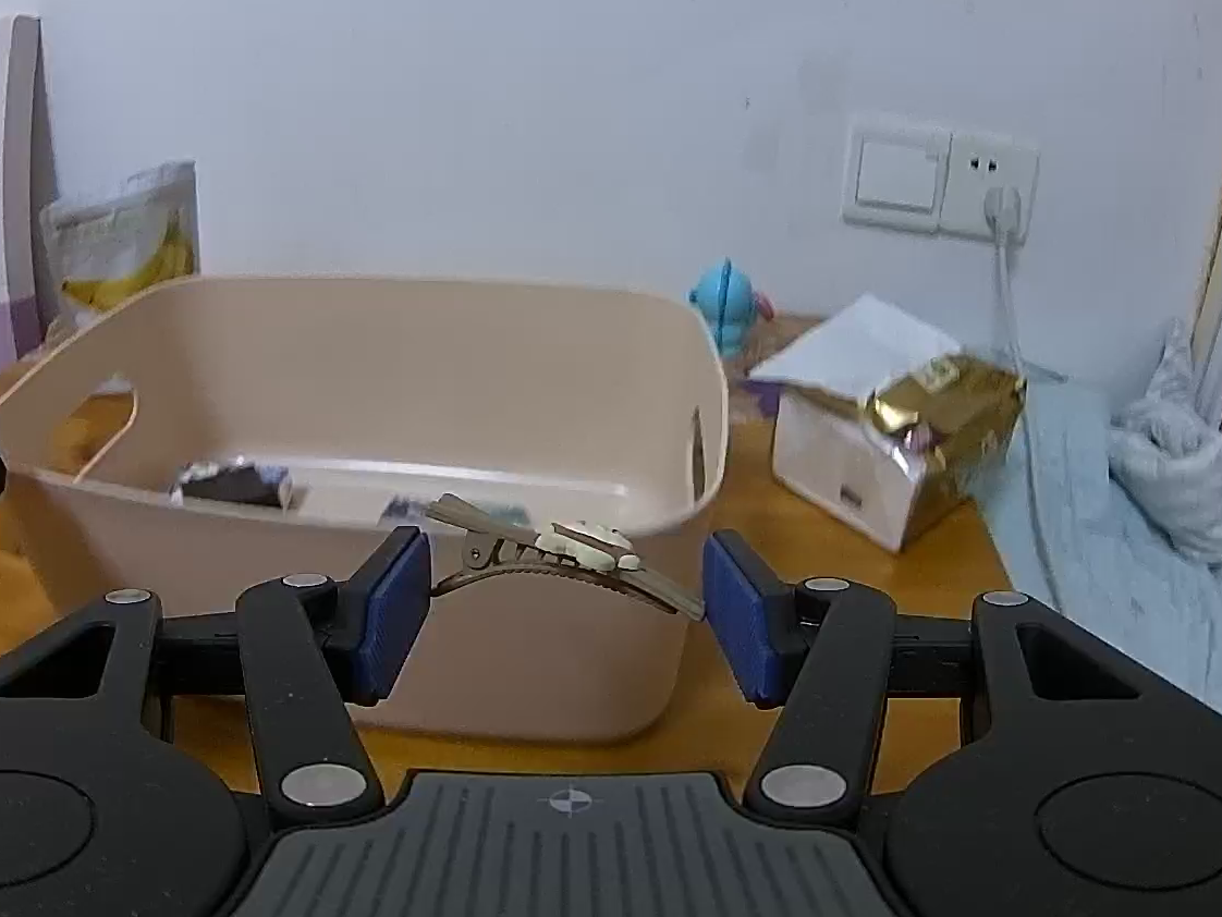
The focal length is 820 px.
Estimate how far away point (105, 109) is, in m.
0.687
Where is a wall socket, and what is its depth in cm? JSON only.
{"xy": [985, 162], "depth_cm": 60.8}
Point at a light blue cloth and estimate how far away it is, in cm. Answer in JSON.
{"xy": [1208, 630], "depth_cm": 39.6}
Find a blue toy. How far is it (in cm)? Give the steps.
Pixel: (724, 295)
Opposite edges: (702, 276), (747, 331)
Apparent size = √((747 - 702)² + (331 - 276)²) = 71 px
Physical size ≈ 5.3 cm
Distance = focal length × physical size / apparent size = 820 × 5.3 / 71 = 61.2 cm
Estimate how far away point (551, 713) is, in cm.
27.2
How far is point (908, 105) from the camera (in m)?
0.603
